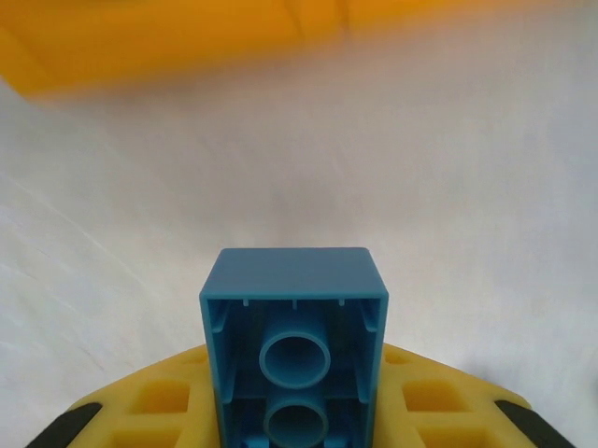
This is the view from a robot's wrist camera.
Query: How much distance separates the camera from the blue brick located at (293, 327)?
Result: about 64 millimeters
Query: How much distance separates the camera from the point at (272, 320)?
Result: about 67 millimeters
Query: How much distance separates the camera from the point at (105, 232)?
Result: about 166 millimeters
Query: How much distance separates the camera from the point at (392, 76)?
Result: about 158 millimeters
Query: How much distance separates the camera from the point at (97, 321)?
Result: about 169 millimeters
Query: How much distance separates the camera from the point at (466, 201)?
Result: about 160 millimeters
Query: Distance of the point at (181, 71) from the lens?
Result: about 161 millimeters
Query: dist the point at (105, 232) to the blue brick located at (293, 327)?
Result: about 134 millimeters
